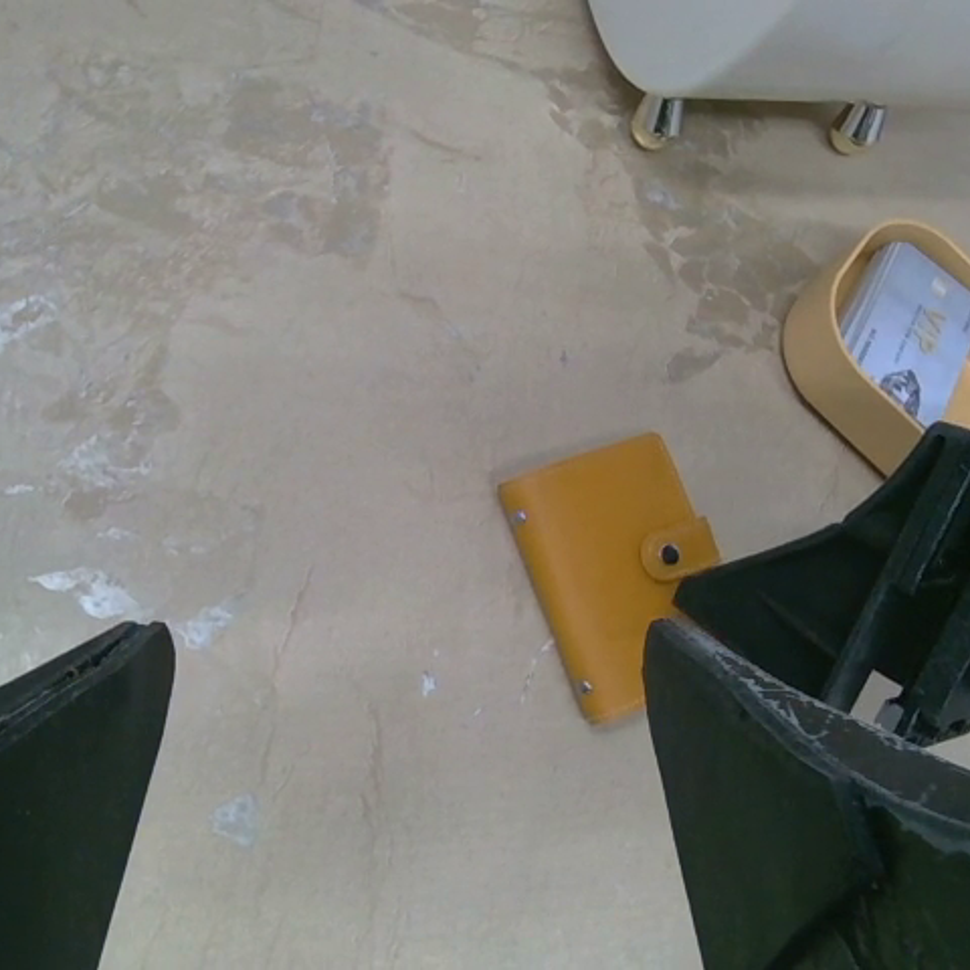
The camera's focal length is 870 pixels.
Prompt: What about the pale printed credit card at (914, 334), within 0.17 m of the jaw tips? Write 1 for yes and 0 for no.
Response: 0

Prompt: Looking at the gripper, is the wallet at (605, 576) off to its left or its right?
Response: Right

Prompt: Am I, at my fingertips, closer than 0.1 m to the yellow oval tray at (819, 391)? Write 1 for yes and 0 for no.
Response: 0

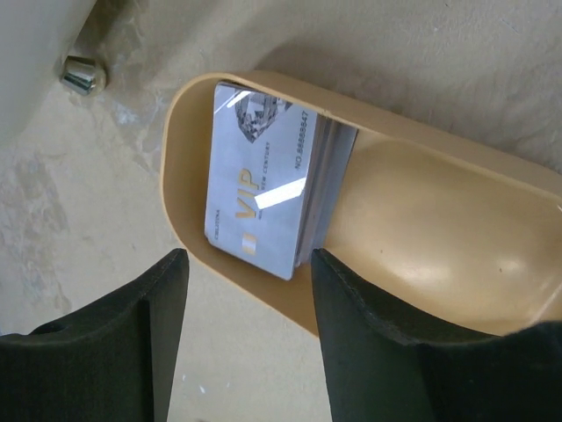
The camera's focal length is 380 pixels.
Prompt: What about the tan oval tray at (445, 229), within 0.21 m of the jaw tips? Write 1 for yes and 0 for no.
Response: 1

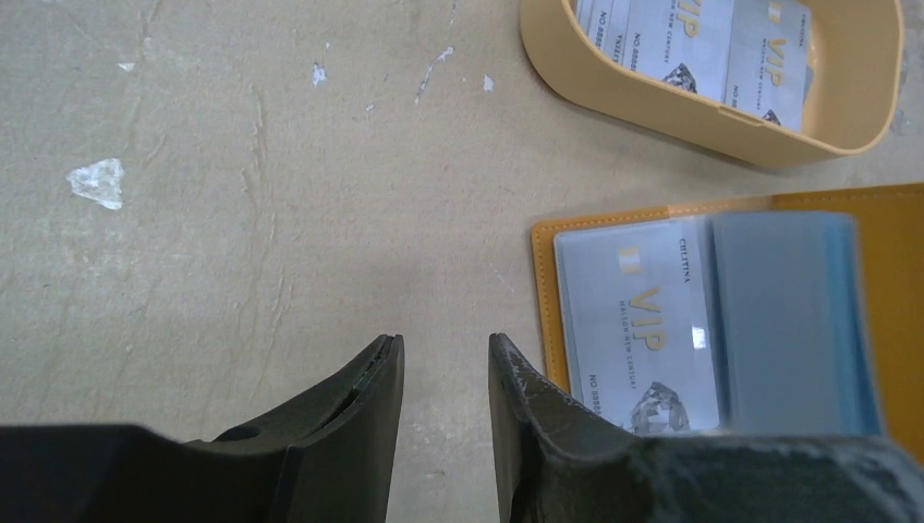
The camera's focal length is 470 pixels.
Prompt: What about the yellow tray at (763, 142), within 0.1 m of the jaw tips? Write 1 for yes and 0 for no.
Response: 0

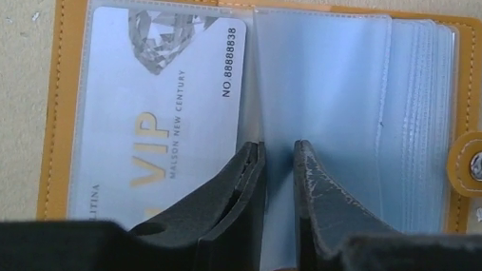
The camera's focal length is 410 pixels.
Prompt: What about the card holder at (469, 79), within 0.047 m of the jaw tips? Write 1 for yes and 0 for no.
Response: 0

